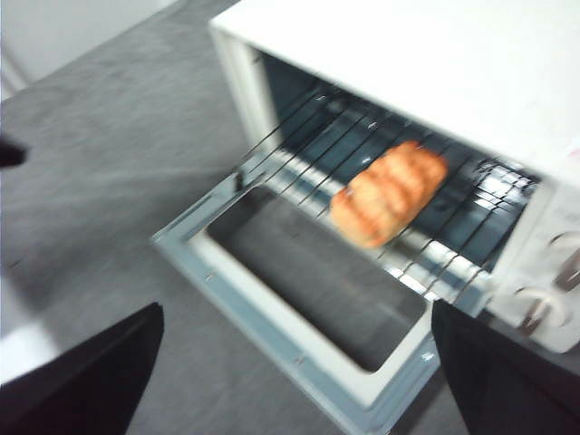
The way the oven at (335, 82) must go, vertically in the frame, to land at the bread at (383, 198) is down.
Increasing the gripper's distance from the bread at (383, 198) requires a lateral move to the left.
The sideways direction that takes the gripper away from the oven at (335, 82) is left.
